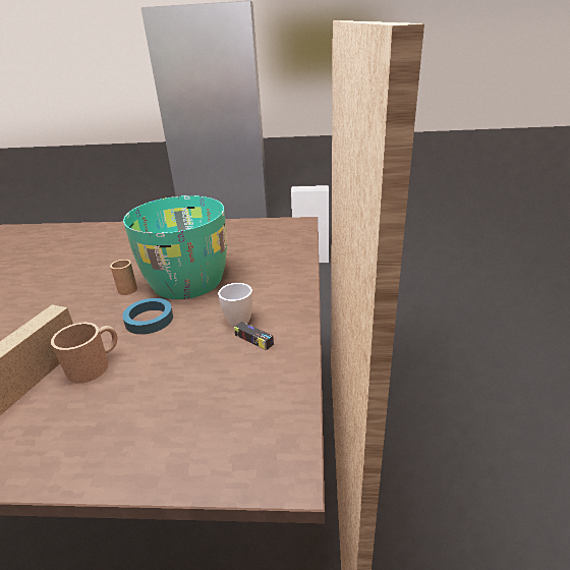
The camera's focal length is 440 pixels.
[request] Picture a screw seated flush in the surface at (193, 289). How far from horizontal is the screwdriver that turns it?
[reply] 19°
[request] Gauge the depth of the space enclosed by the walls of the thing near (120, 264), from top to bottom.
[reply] 6.8 centimeters
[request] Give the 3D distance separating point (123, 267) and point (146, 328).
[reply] 19.4 centimeters
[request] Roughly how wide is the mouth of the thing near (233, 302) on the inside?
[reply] 6.3 centimeters
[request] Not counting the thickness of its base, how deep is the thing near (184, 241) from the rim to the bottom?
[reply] 17.6 centimeters
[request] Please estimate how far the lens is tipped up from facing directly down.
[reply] 59°
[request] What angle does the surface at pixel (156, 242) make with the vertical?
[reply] 1°
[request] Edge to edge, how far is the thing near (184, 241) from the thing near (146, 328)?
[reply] 2.5 centimeters
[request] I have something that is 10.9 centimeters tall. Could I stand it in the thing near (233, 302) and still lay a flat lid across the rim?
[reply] No
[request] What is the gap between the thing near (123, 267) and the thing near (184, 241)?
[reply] 1.5 centimeters
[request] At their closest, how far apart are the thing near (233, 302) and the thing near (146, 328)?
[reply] 11.5 centimeters
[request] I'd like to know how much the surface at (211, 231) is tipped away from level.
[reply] 89°
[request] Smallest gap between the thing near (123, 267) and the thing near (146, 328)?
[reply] 8.3 centimeters
